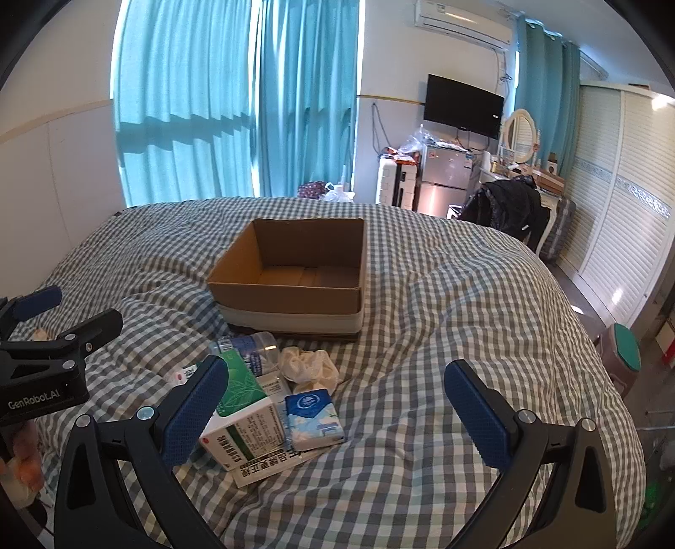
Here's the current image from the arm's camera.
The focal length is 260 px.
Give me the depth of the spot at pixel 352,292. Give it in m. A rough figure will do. Around 0.32 m
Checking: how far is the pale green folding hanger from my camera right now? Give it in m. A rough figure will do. No pale green folding hanger in view, so I can't say.
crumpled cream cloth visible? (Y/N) Y
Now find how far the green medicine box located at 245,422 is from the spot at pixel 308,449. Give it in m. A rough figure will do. Around 0.08 m
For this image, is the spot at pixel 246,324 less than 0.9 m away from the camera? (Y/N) Y
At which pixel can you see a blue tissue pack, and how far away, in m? 312,416, 0.25 m
